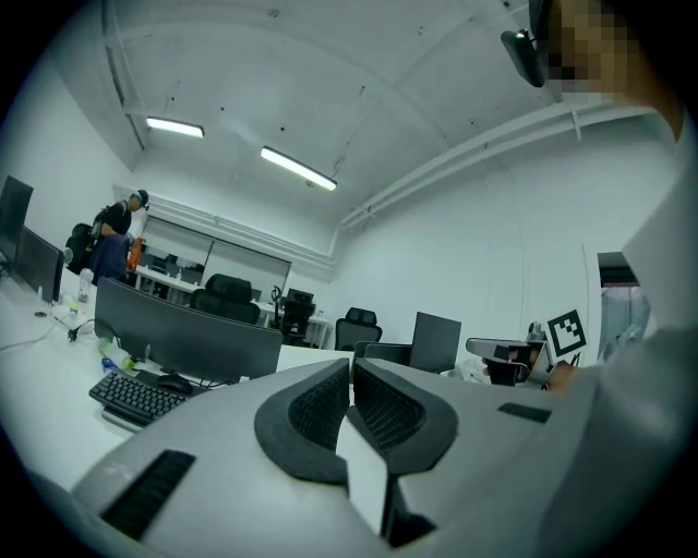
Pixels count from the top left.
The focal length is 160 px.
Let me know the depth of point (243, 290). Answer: ~1.11 m.
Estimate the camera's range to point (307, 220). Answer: ~3.49 m.
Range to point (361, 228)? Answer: ~3.50 m.
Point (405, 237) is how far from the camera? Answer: ~2.28 m.
